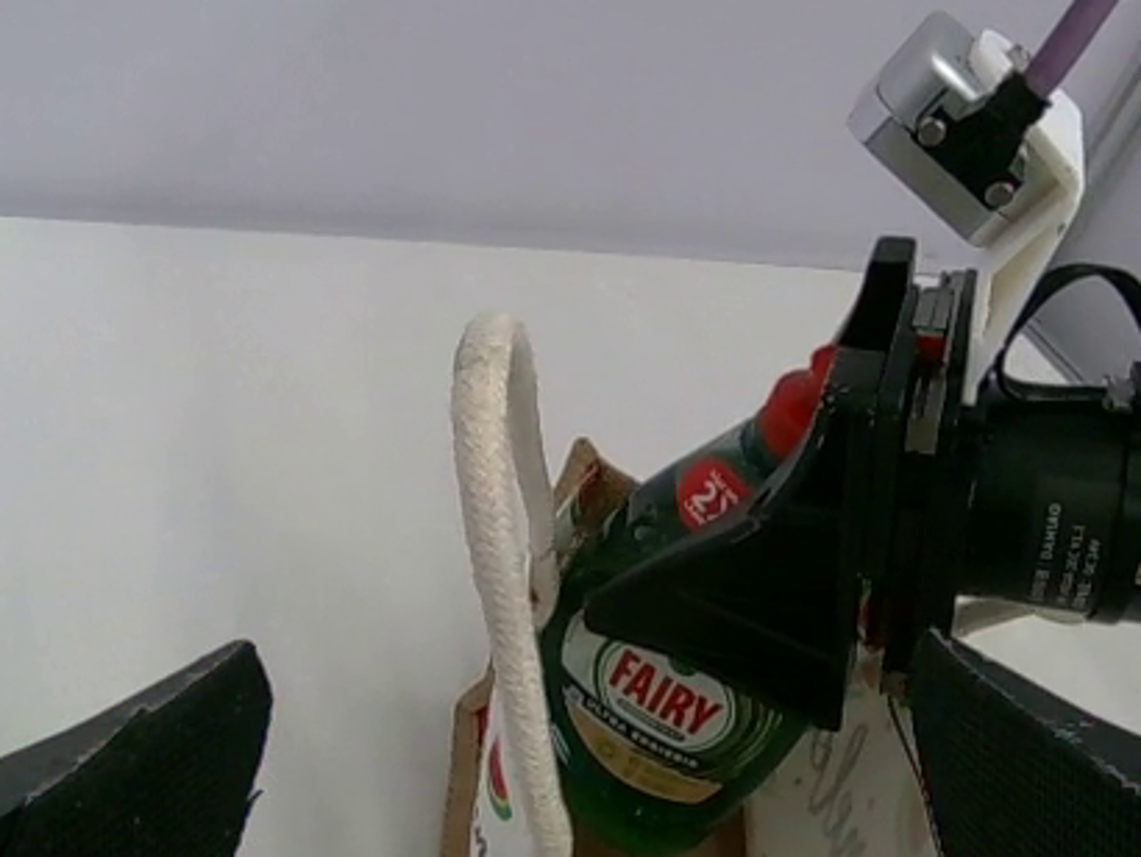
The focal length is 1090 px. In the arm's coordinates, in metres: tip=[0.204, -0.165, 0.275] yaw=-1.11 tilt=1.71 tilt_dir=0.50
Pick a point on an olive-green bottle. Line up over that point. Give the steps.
Olive-green bottle: pixel (660, 749)
Going straight down, the gripper lands: below the picture
Error right in the picture: about 0.063 m
Error up in the picture: about 0.108 m
Picture right, in the arm's axes = (cos(yaw), sin(yaw)) = (cos(-1.11), sin(-1.11)) = (0.445, -0.896)
Picture up, in the arm's axes = (-sin(yaw), cos(yaw)) = (0.896, 0.445)
Move = error right * picture right + error up * picture up = 0.063 * (0.445, -0.896) + 0.108 * (0.896, 0.445) = (0.125, -0.008) m
Goal = tip + move = (0.204, -0.165) + (0.125, -0.008) = (0.329, -0.173) m
Length of the move = sqrt(0.125^2 + (-0.008)^2) = 0.125 m
Lined up before the move (within 0.02 m)? 0.125 >= 0.02, so no
